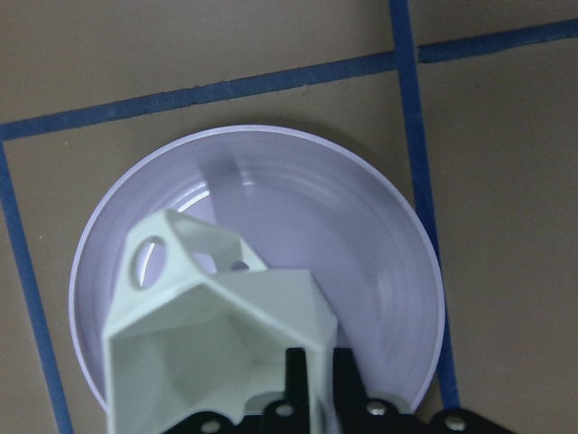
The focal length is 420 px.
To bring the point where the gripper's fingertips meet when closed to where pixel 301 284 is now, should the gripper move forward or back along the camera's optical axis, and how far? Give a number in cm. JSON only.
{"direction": "forward", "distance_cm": 5.0}

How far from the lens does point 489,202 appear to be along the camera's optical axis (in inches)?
9.09

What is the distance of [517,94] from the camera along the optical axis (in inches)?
8.78

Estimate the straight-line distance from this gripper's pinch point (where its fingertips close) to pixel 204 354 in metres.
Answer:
0.076

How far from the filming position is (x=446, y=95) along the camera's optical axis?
0.225 metres

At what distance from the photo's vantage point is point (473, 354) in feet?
0.797

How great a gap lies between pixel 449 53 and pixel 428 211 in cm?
8.4

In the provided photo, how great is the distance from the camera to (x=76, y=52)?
0.232m

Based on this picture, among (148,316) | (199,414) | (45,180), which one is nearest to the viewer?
(199,414)

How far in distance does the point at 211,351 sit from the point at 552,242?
0.195m

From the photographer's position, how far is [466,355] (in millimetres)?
243

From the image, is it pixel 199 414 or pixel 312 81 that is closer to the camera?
pixel 199 414

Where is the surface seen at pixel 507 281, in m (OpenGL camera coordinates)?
(0.121, -0.037, -0.236)

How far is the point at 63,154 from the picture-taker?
9.43 inches

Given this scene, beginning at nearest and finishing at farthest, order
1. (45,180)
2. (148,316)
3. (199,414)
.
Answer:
(199,414) < (148,316) < (45,180)

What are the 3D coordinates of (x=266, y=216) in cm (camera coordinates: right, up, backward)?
(-1.5, 0.0, -23.4)

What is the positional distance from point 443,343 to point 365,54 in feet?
0.553

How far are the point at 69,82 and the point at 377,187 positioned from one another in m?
0.181

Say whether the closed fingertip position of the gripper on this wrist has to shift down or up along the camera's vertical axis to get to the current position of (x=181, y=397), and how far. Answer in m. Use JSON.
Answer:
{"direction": "down", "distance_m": 0.025}

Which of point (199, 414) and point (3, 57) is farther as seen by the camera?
point (3, 57)

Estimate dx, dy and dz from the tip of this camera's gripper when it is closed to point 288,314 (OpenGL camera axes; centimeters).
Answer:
(-1.4, 1.9, -1.0)

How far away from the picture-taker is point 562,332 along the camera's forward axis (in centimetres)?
23.9

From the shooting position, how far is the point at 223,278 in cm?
17.6

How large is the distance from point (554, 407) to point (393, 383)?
10.1 centimetres

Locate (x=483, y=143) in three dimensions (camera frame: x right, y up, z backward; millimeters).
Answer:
(104, 40, -227)

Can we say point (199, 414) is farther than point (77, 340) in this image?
No

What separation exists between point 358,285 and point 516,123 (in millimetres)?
122
